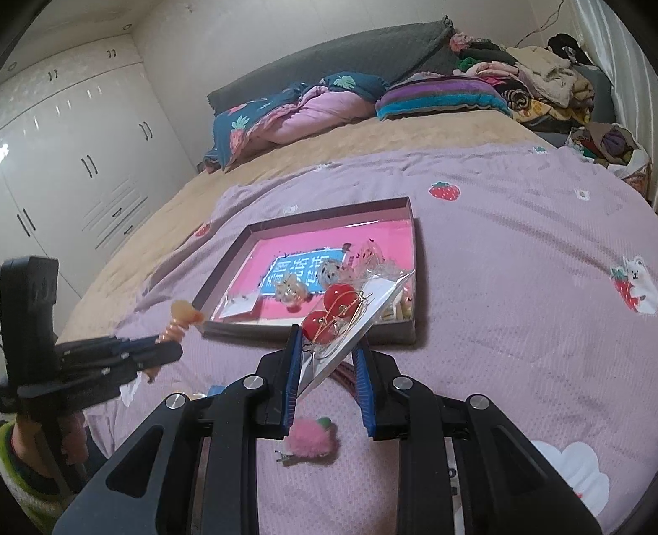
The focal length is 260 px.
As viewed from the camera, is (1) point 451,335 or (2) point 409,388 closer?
(2) point 409,388

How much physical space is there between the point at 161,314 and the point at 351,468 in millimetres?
443

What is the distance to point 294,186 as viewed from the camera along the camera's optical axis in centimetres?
62.9

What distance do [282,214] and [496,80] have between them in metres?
1.464

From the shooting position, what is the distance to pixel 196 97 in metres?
1.972

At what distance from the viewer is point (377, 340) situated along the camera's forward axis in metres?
0.241

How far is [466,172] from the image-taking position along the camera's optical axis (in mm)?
439

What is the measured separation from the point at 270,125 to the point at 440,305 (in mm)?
1258

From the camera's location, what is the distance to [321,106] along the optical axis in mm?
1131

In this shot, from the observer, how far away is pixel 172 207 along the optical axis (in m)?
1.169

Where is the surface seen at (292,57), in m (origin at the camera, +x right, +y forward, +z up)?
(-0.287, 1.560, 1.707)

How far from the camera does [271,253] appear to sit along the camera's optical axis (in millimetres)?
443

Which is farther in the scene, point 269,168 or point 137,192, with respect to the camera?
point 137,192

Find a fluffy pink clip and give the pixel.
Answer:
(310, 441)

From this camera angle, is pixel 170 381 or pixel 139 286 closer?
pixel 170 381

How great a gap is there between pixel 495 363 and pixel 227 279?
0.401m

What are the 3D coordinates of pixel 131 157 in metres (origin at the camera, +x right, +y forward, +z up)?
(-1.931, 1.805, 1.083)

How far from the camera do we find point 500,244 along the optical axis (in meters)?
0.278
